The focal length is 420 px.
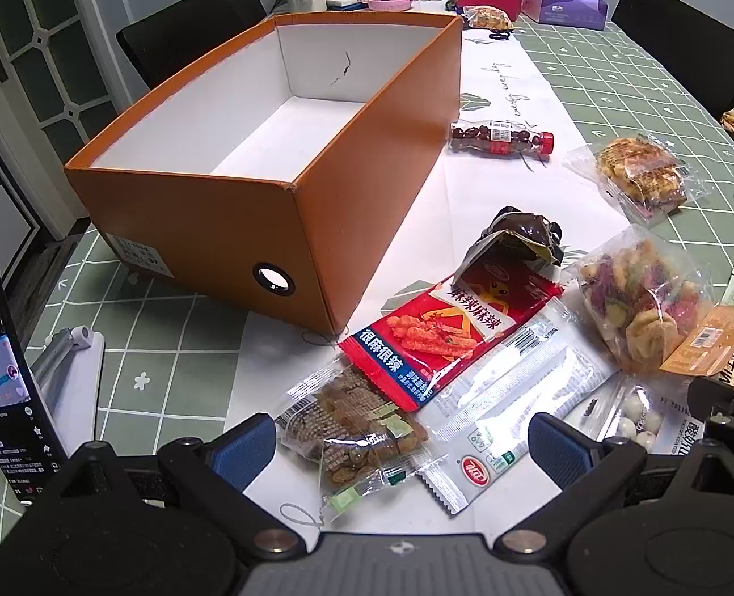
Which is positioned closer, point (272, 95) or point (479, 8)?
point (272, 95)

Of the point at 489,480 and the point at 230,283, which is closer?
the point at 489,480

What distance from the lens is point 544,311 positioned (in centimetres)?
25.0

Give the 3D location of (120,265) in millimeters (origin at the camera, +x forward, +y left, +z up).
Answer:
(340, 226, 32)

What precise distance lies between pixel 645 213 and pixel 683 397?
18.3 centimetres

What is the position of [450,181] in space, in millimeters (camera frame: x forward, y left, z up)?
(350, -71, 100)

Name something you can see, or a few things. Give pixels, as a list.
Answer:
- glazed lattice door (37, 34)

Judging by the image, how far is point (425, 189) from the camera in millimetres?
345

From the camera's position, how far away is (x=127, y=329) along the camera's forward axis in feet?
0.962

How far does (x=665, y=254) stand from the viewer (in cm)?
22.3

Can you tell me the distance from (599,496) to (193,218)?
0.743 ft

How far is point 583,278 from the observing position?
9.20 inches

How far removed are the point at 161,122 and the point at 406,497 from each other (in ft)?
1.134

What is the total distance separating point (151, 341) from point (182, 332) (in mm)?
27

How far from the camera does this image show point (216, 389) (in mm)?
253

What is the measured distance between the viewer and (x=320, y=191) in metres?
0.194

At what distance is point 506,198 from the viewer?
1.084ft

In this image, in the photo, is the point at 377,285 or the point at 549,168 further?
the point at 549,168
